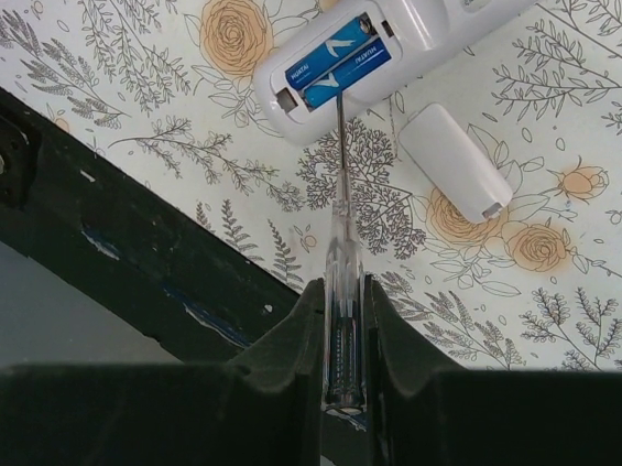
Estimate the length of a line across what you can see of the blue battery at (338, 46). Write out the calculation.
Real size ≈ 4.4 cm
Edge pixels: (290, 84), (369, 23)
Apparent size = sqrt((369 - 290)^2 + (84 - 23)^2) = 100 px
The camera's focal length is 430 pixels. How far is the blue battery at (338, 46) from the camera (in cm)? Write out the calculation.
Distance = focal length * real size / apparent size = 430 * 4.4 / 100 = 18.9 cm
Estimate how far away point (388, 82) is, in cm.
18.8
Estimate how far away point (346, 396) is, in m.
0.108
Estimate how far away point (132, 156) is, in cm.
26.5
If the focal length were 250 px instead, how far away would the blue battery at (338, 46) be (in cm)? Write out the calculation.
Distance = focal length * real size / apparent size = 250 * 4.4 / 100 = 11.0 cm
